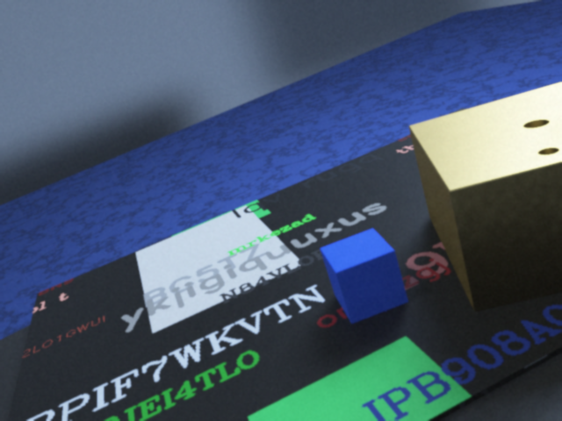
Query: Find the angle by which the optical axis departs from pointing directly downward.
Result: about 69°
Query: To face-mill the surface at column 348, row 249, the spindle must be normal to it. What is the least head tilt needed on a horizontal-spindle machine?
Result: about 90°
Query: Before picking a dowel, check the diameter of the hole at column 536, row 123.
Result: about 12mm
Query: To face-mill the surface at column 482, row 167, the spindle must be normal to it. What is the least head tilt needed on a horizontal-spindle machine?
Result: about 90°
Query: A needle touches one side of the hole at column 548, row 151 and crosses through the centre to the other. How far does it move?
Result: about 9mm
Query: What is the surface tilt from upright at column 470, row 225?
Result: about 0°
